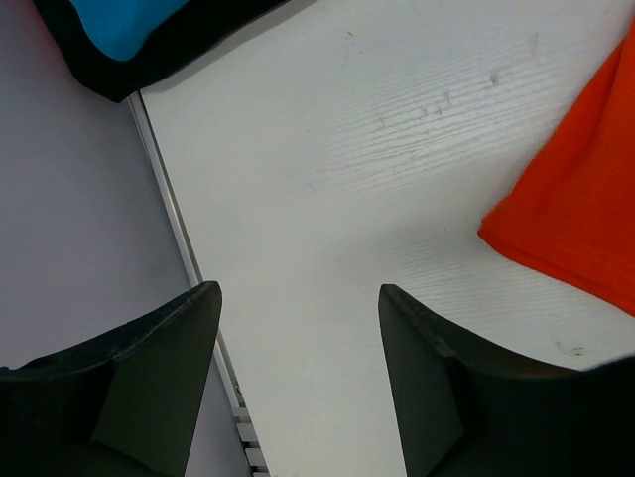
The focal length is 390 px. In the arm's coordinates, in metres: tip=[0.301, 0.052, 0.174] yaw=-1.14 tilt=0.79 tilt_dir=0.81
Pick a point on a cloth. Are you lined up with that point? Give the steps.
Cloth: at (563, 224)
Going straight down, the gripper lands at: (379, 235)
Offset right in the image ≈ 0.118 m
Offset up in the image ≈ 0.016 m
Image right, in the arm's axes = (cos(yaw), sin(yaw)) = (cos(-1.14), sin(-1.14)) = (0.418, -0.909)
Image up, in the arm's axes = (-sin(yaw), cos(yaw)) = (0.909, 0.418)
Move = offset right × image right + offset up × image up = 0.118 × (0.418, -0.909) + 0.016 × (0.909, 0.418) = (0.064, -0.101) m
Goal = tip + move = (0.301, 0.052) + (0.064, -0.101) = (0.365, -0.049) m
Distance to move = √(0.064² + (-0.101)²) = 0.120 m
Lined up (within 0.02 m)? 0.120 ≥ 0.02, so no
